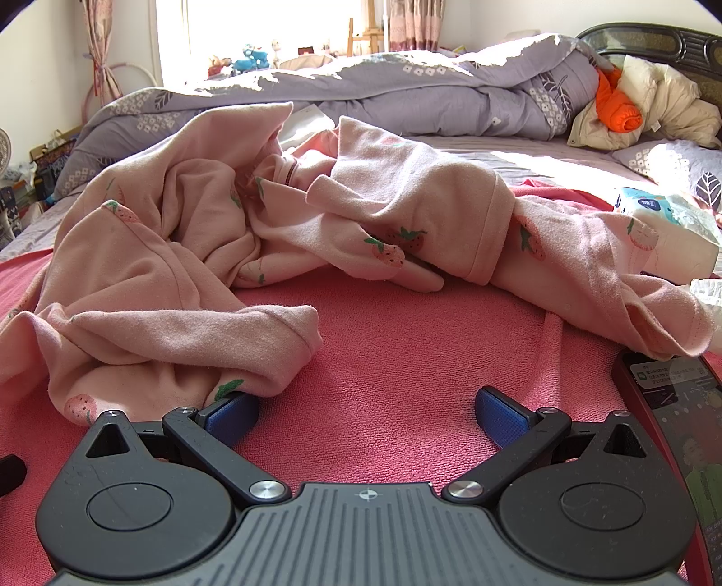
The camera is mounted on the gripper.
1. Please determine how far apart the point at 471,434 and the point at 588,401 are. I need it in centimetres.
about 6.3 centimetres
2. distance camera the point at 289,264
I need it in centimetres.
about 20.0 centimetres
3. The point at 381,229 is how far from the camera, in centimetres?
about 18.3 centimetres
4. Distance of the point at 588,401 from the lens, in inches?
about 5.2 inches
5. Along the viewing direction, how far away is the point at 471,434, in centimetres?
about 12.5 centimetres
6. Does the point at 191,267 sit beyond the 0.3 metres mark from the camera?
no
